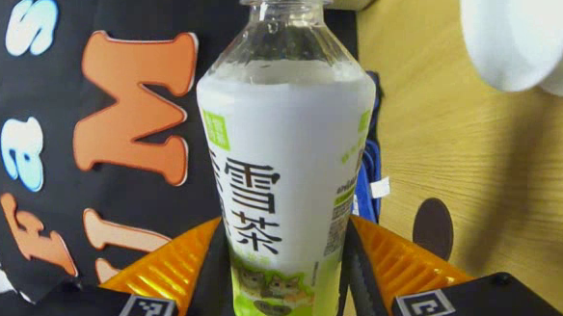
Q: Which is farther out, pixel [309, 176] or pixel [466, 255]?
A: pixel [466, 255]
Q: Which sits in front relative to the camera, pixel [275, 287] or pixel [217, 148]?
A: pixel [217, 148]
Q: Estimate the camera's range to pixel [33, 103]. [inches] Leave out the unit.
A: 26.2
Q: Camera distance of pixel [437, 169]? [inches] Leave out the unit.
A: 11.5
Q: What distance is there between pixel [309, 176] and pixel [33, 103]? [inches] Leave out the unit.
A: 36.8
Q: i need the depth for pixel [185, 36]
[inches] Leave out the unit.
A: 23.9
